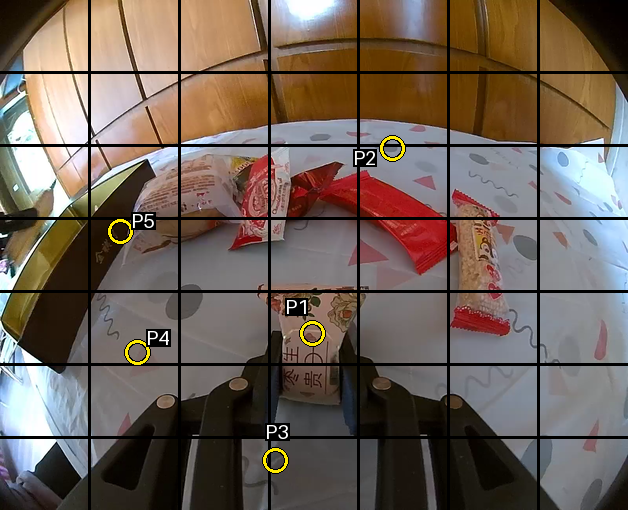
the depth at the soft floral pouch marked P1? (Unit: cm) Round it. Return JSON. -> {"result_cm": 10}
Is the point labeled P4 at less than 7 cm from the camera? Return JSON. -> {"result": false}
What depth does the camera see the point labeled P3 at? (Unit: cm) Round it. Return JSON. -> {"result_cm": 8}
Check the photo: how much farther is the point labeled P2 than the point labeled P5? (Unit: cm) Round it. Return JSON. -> {"result_cm": 6}
